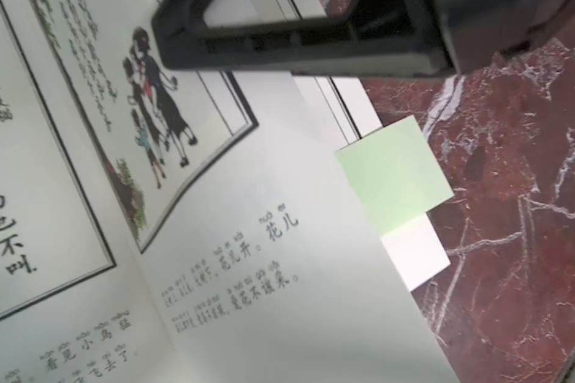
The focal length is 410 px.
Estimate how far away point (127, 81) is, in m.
0.15
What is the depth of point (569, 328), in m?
0.29
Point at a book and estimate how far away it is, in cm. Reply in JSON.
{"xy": [38, 223], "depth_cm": 20.5}
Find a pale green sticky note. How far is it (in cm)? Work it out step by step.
Position in the image: (398, 181)
Endpoints: (373, 133), (416, 216)
Size in the image = √((416 - 373)² + (216 - 133)²) = 93 px
True size ≈ 5.9 cm
Distance = focal length × true size / size in the image = 410 × 5.9 / 93 = 26.0 cm
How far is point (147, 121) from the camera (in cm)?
15.0
